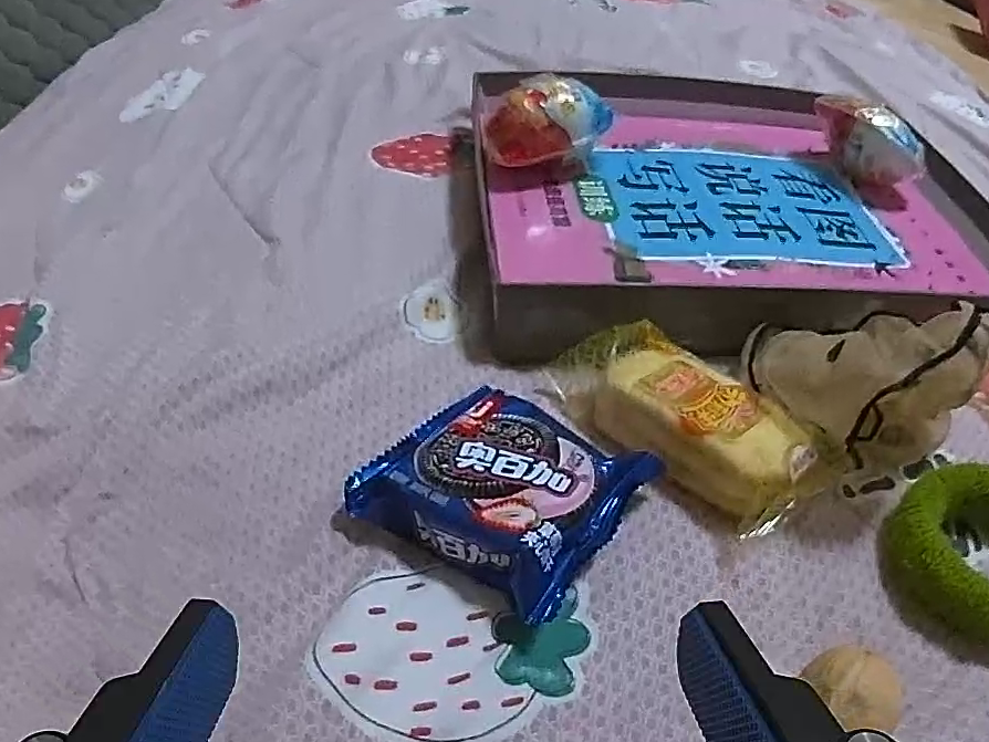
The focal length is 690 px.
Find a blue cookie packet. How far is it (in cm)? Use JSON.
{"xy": [503, 500], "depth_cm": 18.5}
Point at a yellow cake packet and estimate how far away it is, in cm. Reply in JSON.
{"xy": [697, 422], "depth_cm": 20.6}
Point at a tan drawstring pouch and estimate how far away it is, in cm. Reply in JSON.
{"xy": [863, 378], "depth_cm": 18.2}
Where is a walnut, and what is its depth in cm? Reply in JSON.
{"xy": [857, 688], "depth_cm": 14.6}
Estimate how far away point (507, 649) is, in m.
0.177
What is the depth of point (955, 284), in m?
0.293
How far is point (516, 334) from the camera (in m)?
0.260
